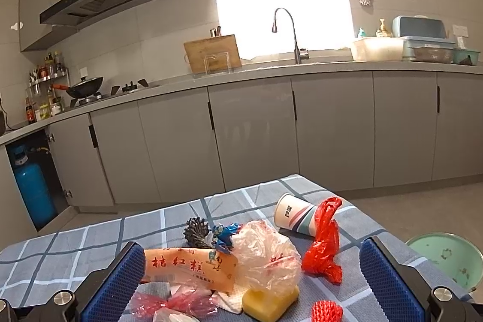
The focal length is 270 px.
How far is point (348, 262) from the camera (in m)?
0.381
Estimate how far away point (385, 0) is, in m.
1.448
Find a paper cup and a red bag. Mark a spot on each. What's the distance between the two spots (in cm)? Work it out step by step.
Paper cup: pixel (294, 215), depth ≈ 45.2 cm
Red bag: pixel (324, 241), depth ≈ 36.8 cm
Gap across the image ≈ 4.1 cm
Depth gap = 45.2 − 36.8 = 8.4 cm
Straight-line distance = √(gap across the image² + depth gap²) = √(4.1² + 8.4²) = 9.3 cm
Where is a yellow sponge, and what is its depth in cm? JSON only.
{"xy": [270, 303], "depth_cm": 29.8}
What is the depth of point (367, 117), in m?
1.263
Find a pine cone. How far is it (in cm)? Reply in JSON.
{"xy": [197, 230], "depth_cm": 47.1}
